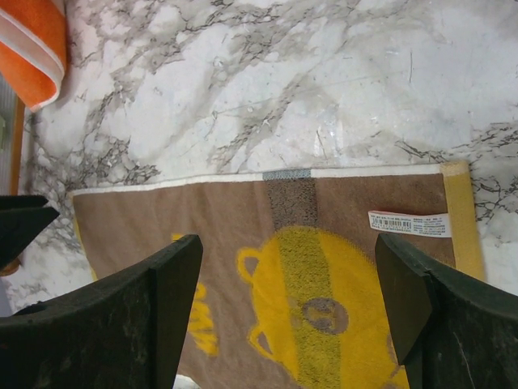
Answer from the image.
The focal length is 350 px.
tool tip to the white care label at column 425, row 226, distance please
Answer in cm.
about 13.0 centimeters
